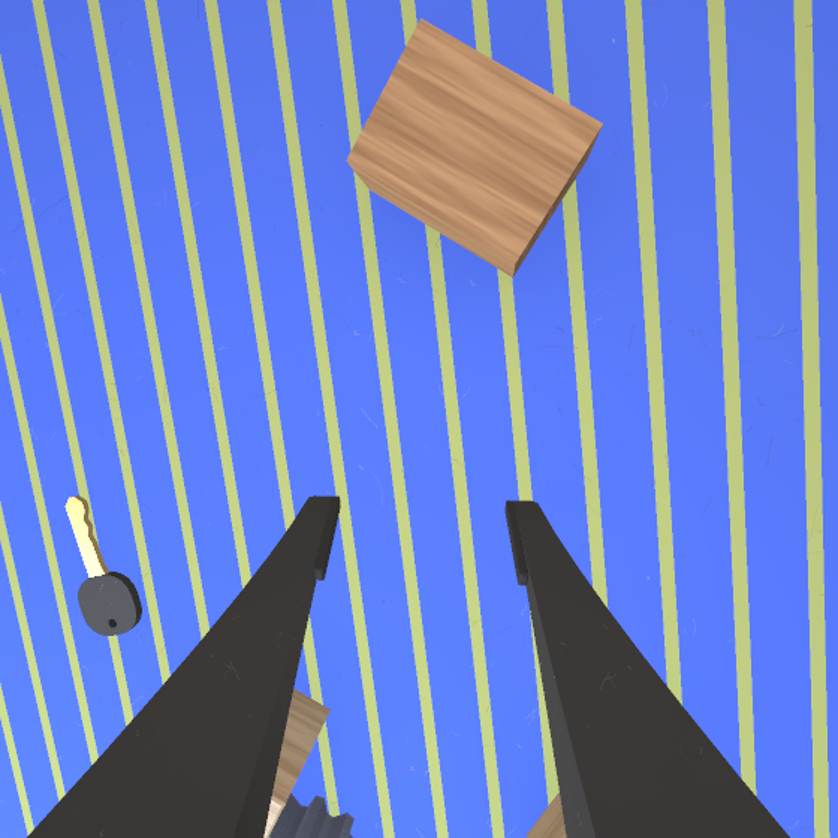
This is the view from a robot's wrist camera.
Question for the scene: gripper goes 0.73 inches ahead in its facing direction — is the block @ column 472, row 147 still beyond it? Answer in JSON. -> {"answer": true}
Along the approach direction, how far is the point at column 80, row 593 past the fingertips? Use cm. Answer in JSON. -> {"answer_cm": 1.6}
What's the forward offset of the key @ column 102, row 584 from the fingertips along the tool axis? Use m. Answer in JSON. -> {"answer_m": 0.017}
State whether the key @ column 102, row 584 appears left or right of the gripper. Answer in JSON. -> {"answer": "left"}
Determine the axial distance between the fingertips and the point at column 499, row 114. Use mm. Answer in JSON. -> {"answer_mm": 48}
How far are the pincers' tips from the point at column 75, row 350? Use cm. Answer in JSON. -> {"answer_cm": 15.1}
